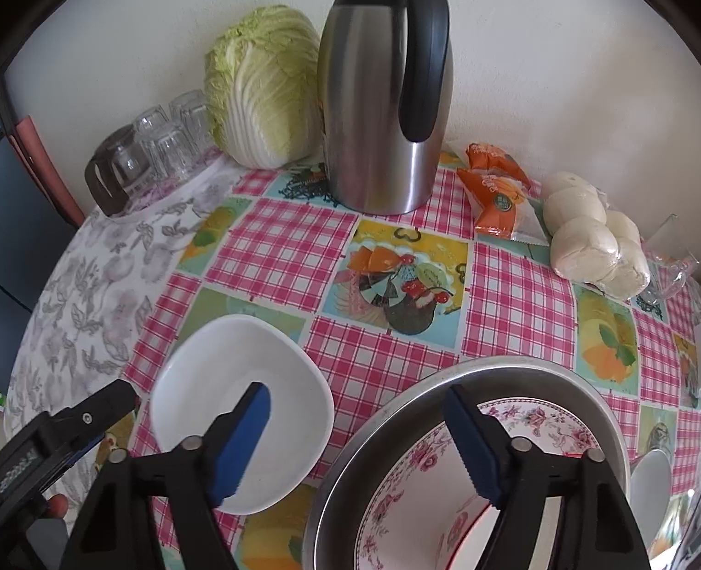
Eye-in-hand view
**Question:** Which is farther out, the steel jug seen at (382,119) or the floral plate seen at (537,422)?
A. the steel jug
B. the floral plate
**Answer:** A. the steel jug

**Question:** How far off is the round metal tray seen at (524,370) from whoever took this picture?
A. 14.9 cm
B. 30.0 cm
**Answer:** A. 14.9 cm

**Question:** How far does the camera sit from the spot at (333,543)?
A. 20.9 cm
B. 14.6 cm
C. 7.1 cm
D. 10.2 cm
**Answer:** D. 10.2 cm

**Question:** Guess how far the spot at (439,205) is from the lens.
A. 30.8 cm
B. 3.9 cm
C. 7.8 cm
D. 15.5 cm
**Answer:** A. 30.8 cm

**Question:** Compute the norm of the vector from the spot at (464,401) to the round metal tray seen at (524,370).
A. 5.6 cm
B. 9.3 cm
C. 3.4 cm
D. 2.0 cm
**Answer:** B. 9.3 cm

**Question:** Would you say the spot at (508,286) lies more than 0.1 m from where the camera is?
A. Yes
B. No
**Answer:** A. Yes

